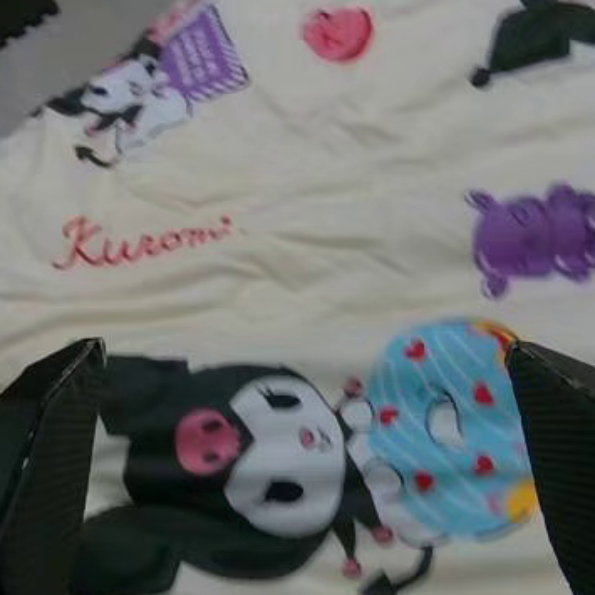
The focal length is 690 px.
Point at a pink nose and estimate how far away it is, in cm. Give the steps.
Pixel: (206, 439)
Edges: (207, 409), (207, 475)
Apparent size = 475 - 409 = 66 px
Physical size ≈ 3.8 cm
Distance from the camera = focal length · physical size / apparent size = 690 · 3.8 / 66 = 39.7 cm
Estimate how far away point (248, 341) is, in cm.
46.3
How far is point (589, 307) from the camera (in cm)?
45.6
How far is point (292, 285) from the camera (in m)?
0.500
